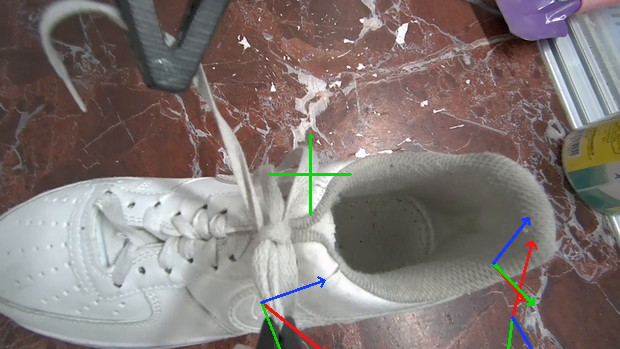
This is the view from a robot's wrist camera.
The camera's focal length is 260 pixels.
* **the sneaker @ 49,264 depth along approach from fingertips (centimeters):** 3.9
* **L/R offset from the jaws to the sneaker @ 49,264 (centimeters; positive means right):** -11.3
